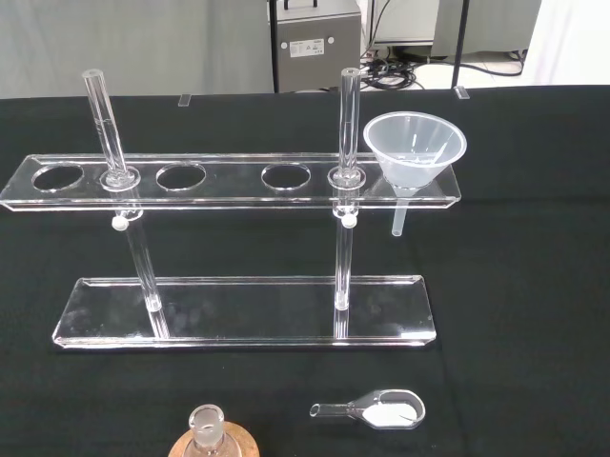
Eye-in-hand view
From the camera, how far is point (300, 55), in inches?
68.1
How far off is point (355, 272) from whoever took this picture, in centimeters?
70.5
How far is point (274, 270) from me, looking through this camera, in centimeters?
70.6
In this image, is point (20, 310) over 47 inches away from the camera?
nope
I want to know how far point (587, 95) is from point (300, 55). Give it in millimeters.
901
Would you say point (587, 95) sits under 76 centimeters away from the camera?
nope
